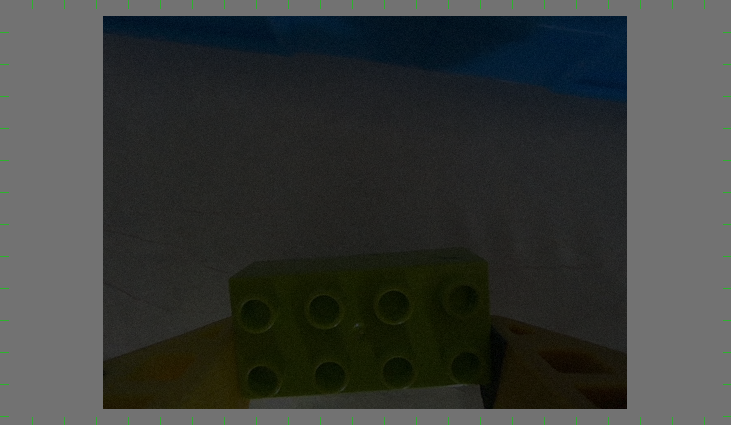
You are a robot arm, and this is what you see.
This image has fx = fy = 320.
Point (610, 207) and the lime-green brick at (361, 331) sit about 5 in from each other.
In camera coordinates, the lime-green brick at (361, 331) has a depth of 3 in.
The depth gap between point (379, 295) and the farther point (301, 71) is 2 in.
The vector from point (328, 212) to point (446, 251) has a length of 2 in.
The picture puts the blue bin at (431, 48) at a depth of 4 in.
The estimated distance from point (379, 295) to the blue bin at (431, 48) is 3 in.
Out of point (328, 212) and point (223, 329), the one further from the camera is point (328, 212).
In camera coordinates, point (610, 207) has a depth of 5 in.
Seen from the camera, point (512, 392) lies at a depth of 3 in.
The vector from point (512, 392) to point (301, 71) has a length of 5 in.
